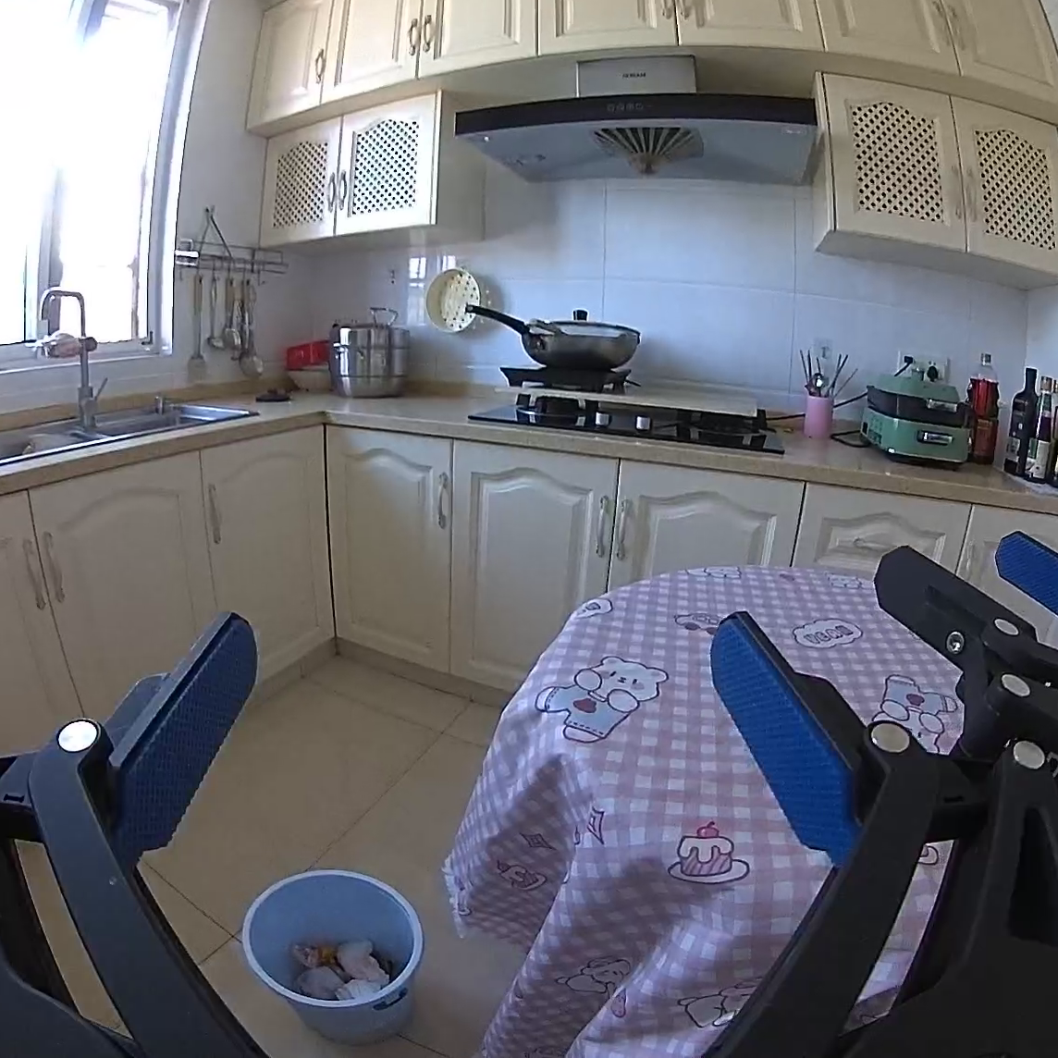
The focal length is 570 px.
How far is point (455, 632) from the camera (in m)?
1.494
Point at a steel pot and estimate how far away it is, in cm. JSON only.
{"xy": [367, 358], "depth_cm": 182.0}
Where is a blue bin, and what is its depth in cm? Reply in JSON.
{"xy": [315, 905], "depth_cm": 64.4}
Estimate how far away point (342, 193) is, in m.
1.715
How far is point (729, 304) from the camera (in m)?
1.558
